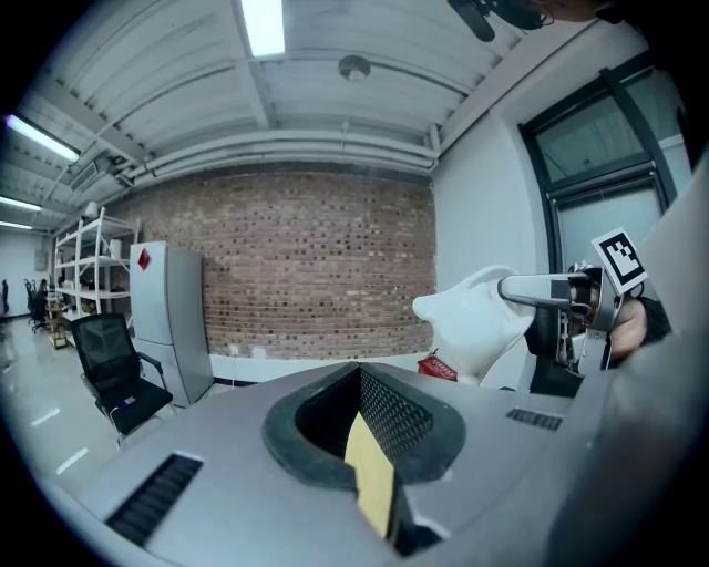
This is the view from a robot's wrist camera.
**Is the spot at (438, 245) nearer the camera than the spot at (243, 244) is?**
No.

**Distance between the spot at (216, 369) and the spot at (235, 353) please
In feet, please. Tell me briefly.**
Somewhere around 1.2 feet.

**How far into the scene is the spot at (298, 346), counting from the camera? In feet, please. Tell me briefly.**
About 5.3 feet.

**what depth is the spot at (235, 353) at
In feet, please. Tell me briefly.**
Around 4.9 feet.

